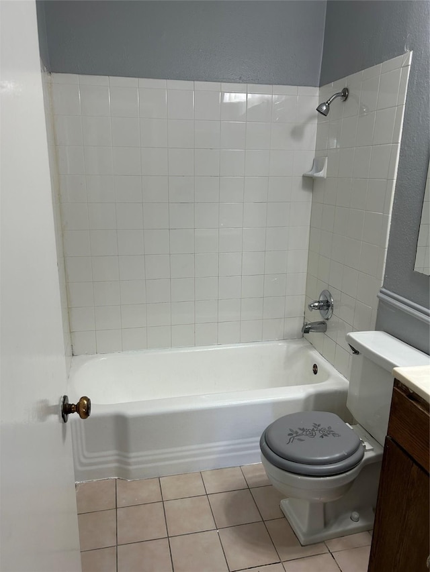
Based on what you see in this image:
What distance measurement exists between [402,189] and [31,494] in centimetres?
166

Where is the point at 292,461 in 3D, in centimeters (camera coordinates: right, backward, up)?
(28, -153, -64)

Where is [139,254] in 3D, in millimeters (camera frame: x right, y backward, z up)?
(-433, -2416, 181)

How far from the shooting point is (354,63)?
6.63 feet

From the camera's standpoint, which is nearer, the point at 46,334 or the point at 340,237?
the point at 46,334

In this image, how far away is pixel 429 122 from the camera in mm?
1549

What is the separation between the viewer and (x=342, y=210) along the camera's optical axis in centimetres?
218

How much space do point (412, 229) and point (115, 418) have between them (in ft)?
5.04

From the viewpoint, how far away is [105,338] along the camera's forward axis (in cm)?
251

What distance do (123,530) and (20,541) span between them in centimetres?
128

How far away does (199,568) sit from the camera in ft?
5.13

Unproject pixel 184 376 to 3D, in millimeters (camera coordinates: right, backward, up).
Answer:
(-186, -2564, -552)

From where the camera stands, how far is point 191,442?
6.75 ft

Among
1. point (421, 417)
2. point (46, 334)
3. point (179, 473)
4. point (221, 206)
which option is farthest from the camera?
point (221, 206)

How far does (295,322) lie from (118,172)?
1.42 metres

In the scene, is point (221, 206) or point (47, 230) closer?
point (47, 230)

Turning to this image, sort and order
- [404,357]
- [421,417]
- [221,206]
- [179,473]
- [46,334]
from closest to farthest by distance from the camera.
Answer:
[46,334] < [421,417] < [404,357] < [179,473] < [221,206]

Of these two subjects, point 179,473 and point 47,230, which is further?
point 179,473

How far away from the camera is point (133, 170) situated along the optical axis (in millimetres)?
2295

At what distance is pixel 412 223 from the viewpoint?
5.48ft

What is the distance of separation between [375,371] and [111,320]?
1494mm

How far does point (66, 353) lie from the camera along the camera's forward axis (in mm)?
2305

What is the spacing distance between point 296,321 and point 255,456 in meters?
0.93
